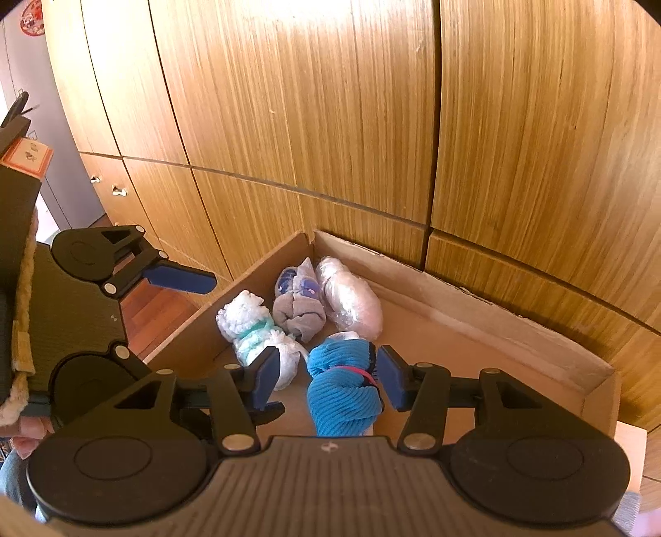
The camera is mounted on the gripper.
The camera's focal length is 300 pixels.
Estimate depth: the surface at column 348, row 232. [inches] 11.1 in
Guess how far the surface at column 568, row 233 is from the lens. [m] 0.158 m
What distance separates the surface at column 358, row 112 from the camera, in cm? 19.9 cm
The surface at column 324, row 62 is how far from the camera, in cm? 18.4 cm
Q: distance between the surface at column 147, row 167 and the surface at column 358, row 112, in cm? 43.9 cm
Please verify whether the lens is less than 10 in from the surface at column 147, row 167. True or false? false
